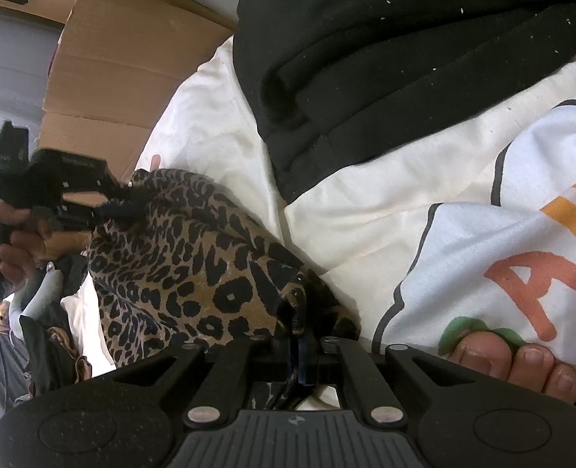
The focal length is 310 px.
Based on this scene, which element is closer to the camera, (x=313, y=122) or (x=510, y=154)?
(x=510, y=154)

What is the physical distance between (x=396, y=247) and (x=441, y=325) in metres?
0.040

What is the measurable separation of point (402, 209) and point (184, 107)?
0.976ft

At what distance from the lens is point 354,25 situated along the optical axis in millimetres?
113

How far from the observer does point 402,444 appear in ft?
0.144

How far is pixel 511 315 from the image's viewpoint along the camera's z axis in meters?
0.084

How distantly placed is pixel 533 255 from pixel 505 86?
2.61 inches

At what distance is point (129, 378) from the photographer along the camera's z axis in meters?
0.067

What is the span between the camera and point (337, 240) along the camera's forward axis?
15.1 cm

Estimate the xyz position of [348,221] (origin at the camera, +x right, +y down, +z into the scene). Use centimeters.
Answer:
(2.9, -0.6, 14.9)

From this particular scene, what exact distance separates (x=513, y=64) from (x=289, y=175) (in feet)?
0.427

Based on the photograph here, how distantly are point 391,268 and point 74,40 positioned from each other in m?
0.408

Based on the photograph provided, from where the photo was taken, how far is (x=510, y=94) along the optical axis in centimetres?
8.9

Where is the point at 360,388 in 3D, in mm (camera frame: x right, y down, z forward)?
(17, 36, 65)

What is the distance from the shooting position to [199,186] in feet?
0.759

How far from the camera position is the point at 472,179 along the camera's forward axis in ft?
0.347

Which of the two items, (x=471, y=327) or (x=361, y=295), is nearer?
(x=471, y=327)

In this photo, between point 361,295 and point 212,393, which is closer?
point 212,393

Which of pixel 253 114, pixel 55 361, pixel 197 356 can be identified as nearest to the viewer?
pixel 197 356

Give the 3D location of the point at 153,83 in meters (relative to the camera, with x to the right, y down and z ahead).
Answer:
(-0.185, -0.209, 0.364)

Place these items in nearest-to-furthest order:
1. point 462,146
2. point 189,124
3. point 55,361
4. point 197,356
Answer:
point 197,356, point 462,146, point 189,124, point 55,361

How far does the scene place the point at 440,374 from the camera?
0.228 ft

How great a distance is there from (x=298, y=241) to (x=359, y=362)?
3.67 inches
